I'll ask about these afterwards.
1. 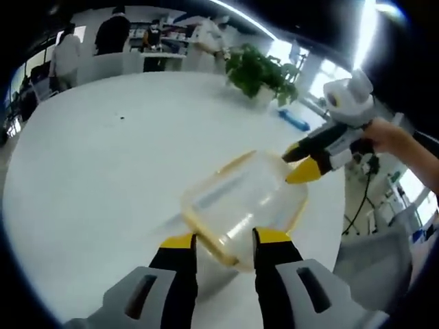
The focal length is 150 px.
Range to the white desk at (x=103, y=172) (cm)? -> 18.5
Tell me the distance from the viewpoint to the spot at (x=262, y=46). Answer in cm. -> 387.2
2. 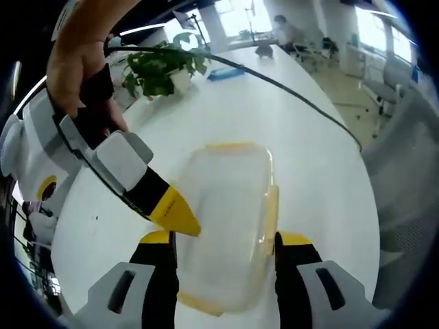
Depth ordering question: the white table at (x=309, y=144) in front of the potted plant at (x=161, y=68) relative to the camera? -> Yes.
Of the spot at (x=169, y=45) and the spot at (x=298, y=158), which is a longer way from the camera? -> spot at (x=169, y=45)
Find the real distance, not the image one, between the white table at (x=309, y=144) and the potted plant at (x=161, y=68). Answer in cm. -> 52.2
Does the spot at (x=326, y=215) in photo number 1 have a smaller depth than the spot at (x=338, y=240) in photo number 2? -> No.
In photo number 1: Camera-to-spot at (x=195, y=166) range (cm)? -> 26.2
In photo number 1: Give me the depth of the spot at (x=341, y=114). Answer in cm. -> 15.0
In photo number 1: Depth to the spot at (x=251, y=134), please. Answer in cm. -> 41.9
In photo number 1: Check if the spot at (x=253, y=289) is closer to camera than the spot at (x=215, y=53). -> Yes.
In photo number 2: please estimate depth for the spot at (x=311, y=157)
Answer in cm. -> 20.9
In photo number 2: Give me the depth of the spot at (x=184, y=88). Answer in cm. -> 50.3
